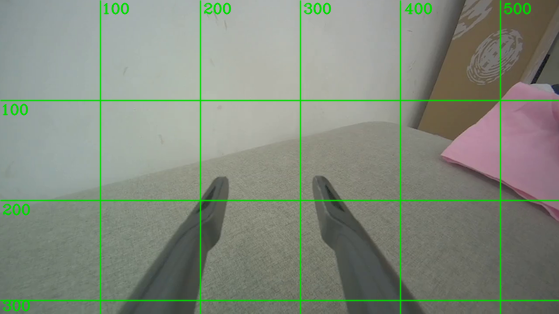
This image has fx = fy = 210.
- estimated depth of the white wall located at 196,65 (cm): 39.0
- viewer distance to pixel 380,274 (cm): 5.7
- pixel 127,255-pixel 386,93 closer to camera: pixel 127,255
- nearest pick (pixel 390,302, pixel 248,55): pixel 390,302
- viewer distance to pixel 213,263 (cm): 16.6
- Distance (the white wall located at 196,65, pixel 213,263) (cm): 34.4
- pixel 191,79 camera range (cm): 39.7
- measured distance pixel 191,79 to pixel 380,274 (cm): 42.1
